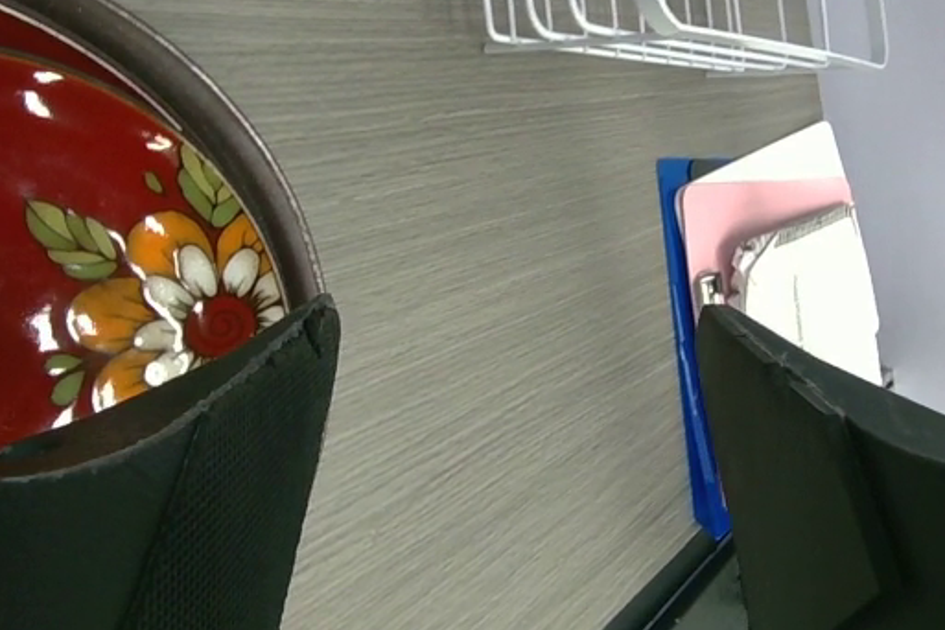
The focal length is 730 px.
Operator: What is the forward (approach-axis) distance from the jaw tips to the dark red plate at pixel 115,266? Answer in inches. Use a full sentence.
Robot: The fingertips would draw level with the dark red plate at pixel 115,266 after a forward move of 1.3 in.
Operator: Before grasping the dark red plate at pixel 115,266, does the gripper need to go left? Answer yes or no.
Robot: Yes.
